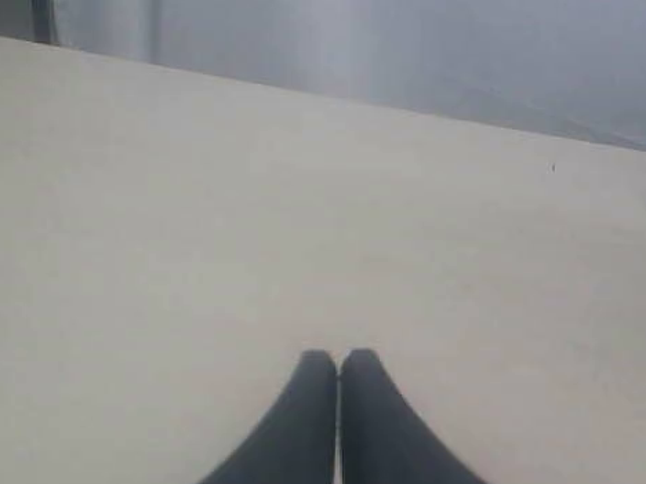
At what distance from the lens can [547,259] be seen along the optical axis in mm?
515

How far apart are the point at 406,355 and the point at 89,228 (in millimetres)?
229

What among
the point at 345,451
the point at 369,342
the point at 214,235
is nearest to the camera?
the point at 345,451

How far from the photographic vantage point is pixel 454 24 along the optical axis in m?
0.834

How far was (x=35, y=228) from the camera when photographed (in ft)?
1.499

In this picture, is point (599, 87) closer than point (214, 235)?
No

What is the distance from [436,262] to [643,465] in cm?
18.7

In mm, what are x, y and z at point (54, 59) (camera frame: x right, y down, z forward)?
(-264, -179, 679)

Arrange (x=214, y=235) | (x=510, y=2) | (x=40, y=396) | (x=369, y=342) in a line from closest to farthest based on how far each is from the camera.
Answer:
1. (x=40, y=396)
2. (x=369, y=342)
3. (x=214, y=235)
4. (x=510, y=2)

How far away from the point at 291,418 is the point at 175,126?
0.545 metres

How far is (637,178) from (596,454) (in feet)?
1.221

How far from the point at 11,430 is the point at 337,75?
66.4 cm

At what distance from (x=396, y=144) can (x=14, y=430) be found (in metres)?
0.419

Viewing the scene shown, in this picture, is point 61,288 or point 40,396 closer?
point 40,396

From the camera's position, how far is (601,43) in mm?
816

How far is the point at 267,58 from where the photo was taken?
0.897m

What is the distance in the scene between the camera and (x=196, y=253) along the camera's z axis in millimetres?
461

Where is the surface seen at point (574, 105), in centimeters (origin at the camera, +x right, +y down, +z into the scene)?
(32.2, -17.5, 86.1)

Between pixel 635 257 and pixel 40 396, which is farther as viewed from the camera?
pixel 635 257

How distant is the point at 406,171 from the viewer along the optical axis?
600 mm

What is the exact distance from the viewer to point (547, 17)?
0.811m

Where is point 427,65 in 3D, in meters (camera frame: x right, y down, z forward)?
(0.134, -0.227, 0.867)

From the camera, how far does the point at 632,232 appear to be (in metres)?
0.568
